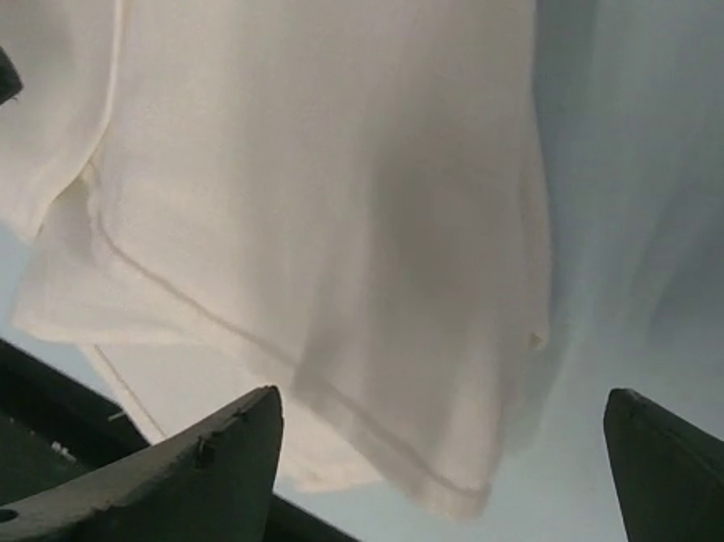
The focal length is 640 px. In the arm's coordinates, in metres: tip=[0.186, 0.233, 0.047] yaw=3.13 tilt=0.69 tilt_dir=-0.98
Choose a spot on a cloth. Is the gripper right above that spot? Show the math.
Cloth: pixel (266, 165)
Where the gripper would land: (477, 369)
Error right in the image ~ -0.063 m
Error up in the image ~ 0.051 m
Image right, in the arm's axes = (cos(yaw), sin(yaw)) = (cos(3.13), sin(3.13)) = (-1.000, 0.012)
Image up, in the arm's axes = (-sin(yaw), cos(yaw)) = (-0.012, -1.000)
Move = error right * image right + error up * image up = -0.063 * (-1.000, 0.012) + 0.051 * (-0.012, -1.000) = (0.062, -0.052) m
Target = tip + move = (0.186, 0.233) + (0.062, -0.052) = (0.248, 0.181) m
Distance to move = sqrt(0.062**2 + (-0.052)**2) = 0.081 m
Lined up (within 0.02 m)? 0.081 >= 0.02, so no
